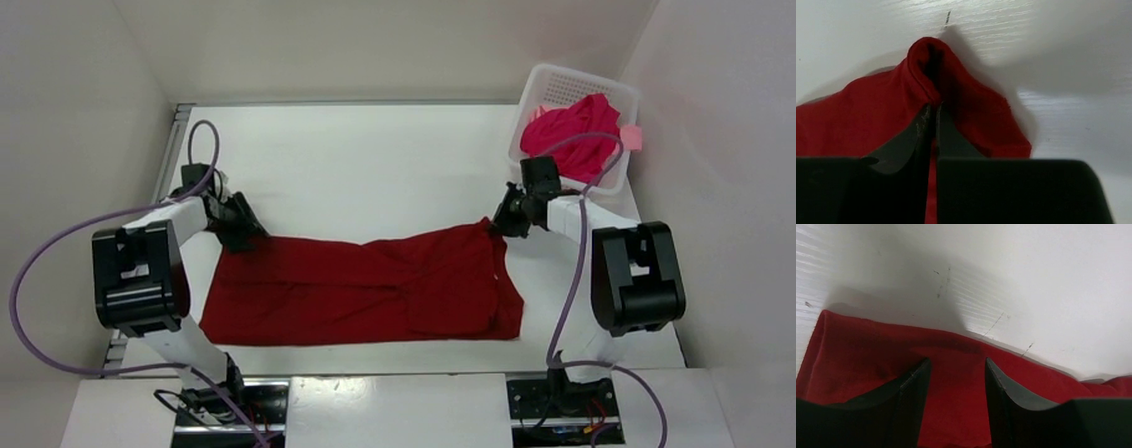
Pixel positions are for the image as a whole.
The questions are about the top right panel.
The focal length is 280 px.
* **hand lateral shift for the dark red t-shirt near column 925, row 66:** Left: 0.006 metres.
* **forward reach from the jaw tips to the dark red t-shirt near column 925, row 66:** 0.022 metres.
